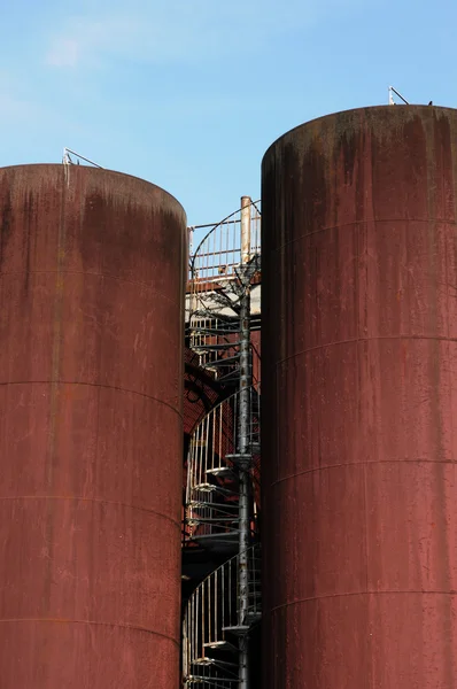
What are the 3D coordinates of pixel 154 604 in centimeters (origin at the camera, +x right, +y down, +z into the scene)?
(-138, 485, 2930)

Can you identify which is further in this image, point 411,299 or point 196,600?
point 196,600

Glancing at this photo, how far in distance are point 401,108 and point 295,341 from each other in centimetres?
477

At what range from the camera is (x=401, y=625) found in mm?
26078

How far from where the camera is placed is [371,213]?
28562mm

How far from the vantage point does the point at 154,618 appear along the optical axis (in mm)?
29188

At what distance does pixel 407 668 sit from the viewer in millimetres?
25797

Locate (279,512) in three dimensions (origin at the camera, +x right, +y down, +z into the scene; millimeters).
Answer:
(921, 3034, 28328)

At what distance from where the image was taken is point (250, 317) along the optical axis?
120ft

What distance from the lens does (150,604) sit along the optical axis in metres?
29.2

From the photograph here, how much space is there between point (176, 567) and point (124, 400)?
3480 mm

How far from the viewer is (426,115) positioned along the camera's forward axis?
2909 cm

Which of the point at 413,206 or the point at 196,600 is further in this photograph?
the point at 196,600

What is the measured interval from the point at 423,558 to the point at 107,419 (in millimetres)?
6700

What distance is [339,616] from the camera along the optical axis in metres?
26.6

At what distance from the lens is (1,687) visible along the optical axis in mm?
27188

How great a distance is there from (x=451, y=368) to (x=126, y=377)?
6312 mm

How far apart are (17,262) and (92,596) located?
6574 mm

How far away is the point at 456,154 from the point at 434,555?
7578mm

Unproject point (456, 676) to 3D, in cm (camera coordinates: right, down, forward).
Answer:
(371, 542, 2559)
